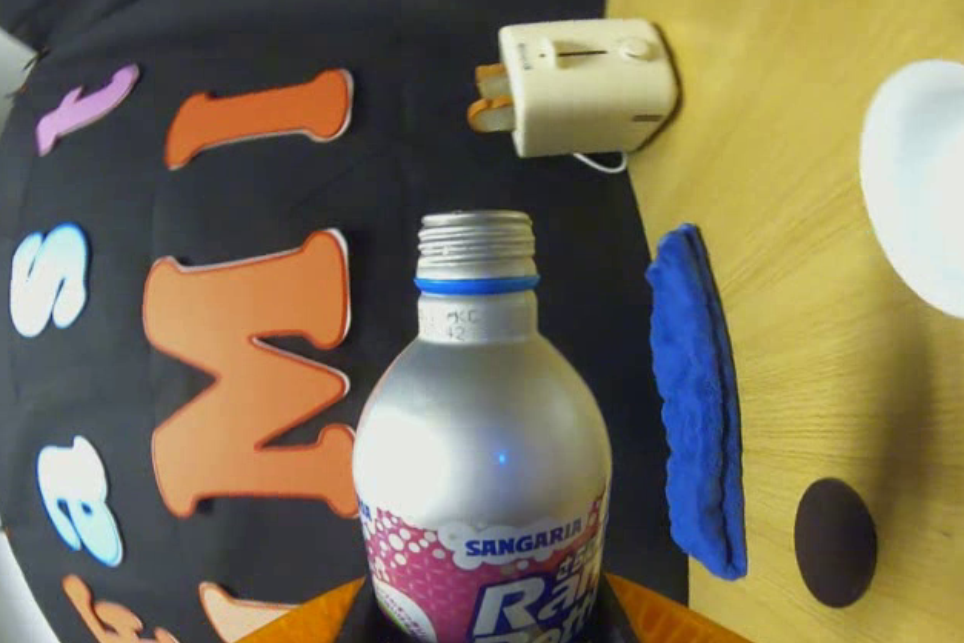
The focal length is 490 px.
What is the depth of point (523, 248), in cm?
9.9
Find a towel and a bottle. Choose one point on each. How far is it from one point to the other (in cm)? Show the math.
Towel: pixel (691, 325), depth ≈ 40.8 cm
Bottle: pixel (478, 445), depth ≈ 9.3 cm
Gap across the image ≈ 20.4 cm
Depth gap = 40.8 − 9.3 = 31.5 cm
Total distance = √(gap across the image² + depth gap²) = √(20.4² + 31.5²) = 37.5 cm
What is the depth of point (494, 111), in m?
0.43
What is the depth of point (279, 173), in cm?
55.1
